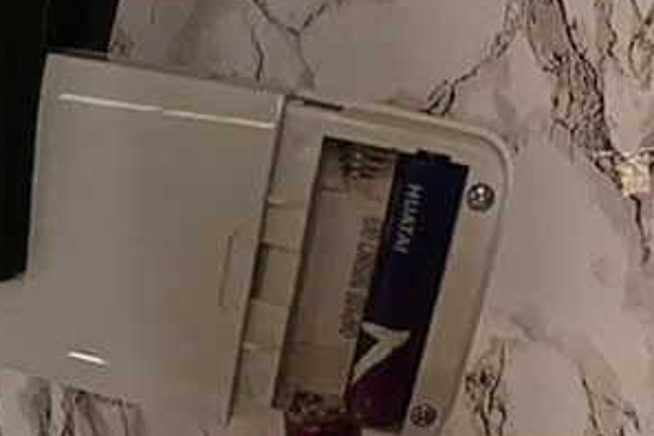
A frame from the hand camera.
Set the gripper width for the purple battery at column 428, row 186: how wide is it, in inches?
0.4 in

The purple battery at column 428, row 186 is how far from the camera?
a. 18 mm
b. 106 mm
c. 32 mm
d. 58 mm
b

